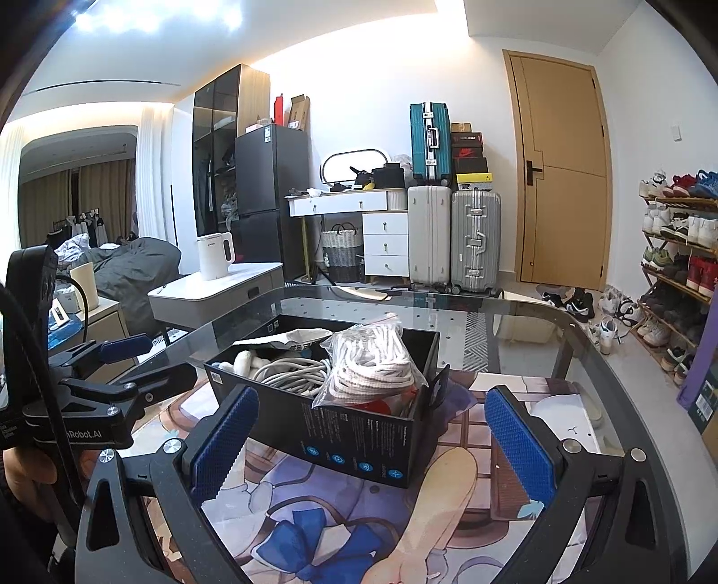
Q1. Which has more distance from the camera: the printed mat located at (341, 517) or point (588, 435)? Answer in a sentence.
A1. Of the pair point (588, 435) and the printed mat located at (341, 517), the one farther out is point (588, 435).

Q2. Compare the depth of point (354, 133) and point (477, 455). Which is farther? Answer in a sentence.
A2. Given point (354, 133) and point (477, 455), the farther one from the lens is point (354, 133).

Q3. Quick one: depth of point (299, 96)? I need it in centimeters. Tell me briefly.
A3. The camera sees point (299, 96) at a depth of 207.6 cm.

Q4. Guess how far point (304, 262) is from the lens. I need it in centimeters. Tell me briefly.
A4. From the lens, point (304, 262) is about 247.1 cm away.

